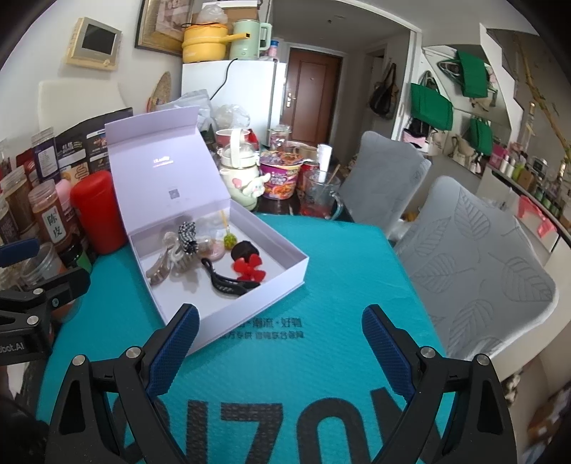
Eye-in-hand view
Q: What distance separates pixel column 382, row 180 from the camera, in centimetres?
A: 76.4 centimetres
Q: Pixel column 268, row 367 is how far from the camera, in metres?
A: 0.242 metres
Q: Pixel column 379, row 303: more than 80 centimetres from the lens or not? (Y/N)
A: N
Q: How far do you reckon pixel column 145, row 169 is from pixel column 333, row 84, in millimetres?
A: 3936 millimetres
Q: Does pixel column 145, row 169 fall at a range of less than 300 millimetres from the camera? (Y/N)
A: N
